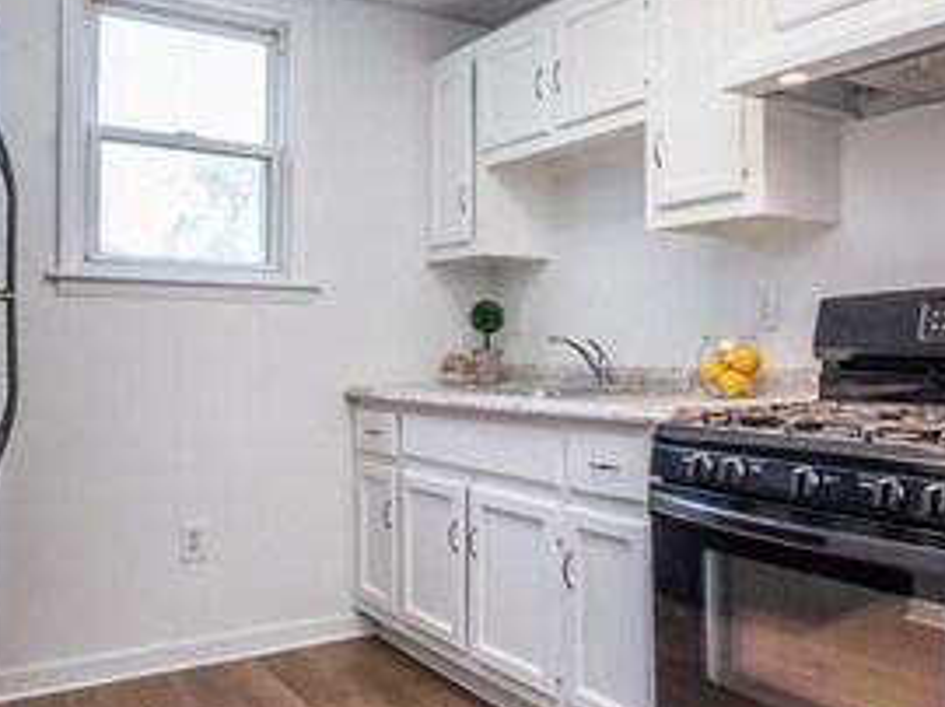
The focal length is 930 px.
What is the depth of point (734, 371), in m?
2.553
